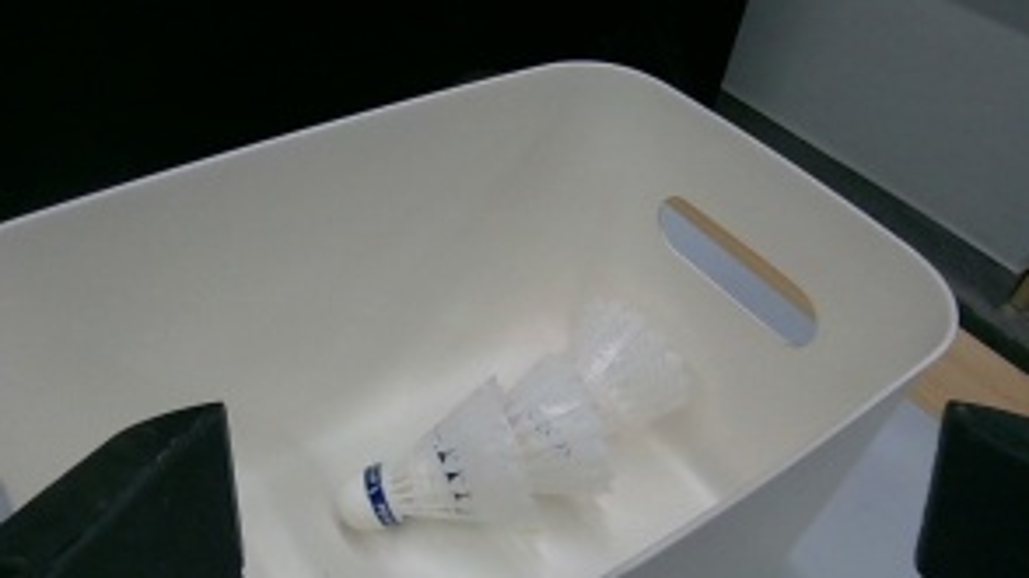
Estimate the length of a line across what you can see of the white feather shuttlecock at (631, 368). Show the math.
Physical size ≈ 5.6 cm
Endpoints: (595, 301), (656, 415)
Apparent size = sqrt((656 - 595)^2 + (415 - 301)^2) = 129 px
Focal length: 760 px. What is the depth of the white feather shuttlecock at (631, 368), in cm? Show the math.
Depth = focal length * physical size / apparent size = 760 * 5.6 / 129 = 33.0 cm
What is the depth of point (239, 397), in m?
0.302
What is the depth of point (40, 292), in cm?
22.8
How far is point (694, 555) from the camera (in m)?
0.183
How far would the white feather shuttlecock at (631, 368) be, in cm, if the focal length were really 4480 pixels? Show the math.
Depth = focal length * physical size / apparent size = 4480 * 5.6 / 129 = 194.5 cm
